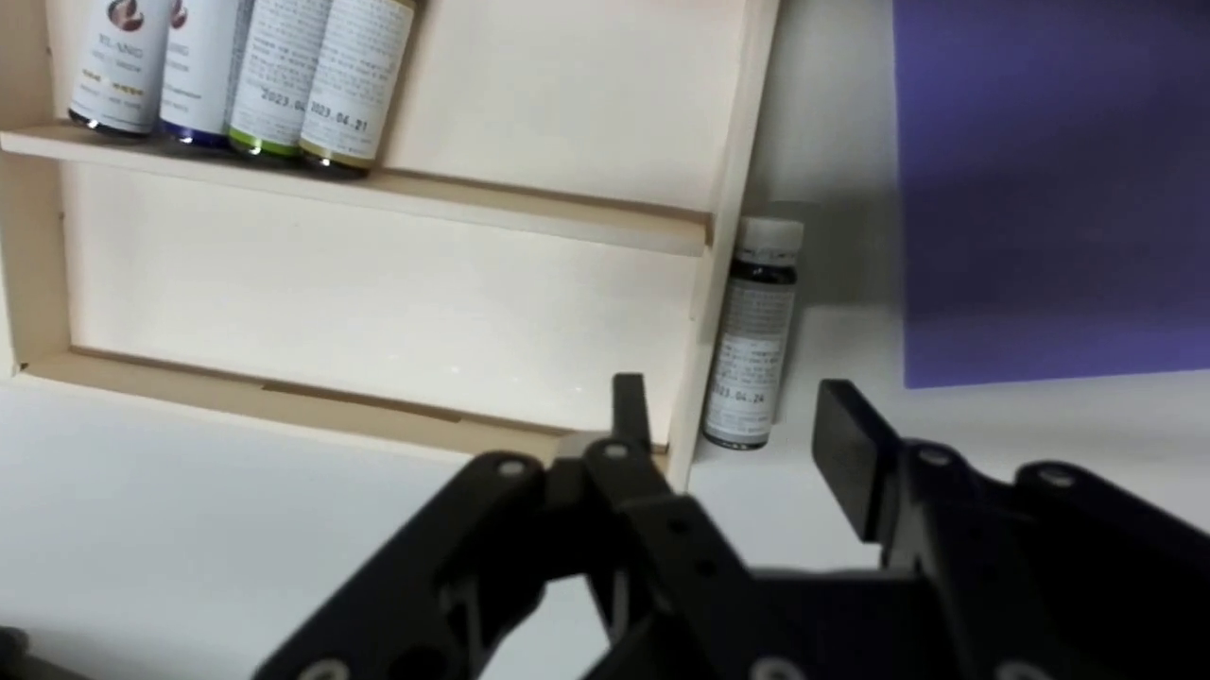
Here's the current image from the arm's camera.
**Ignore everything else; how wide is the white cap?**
2.1 cm

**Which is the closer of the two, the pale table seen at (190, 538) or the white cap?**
the white cap

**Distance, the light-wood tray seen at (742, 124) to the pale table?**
27.8 cm

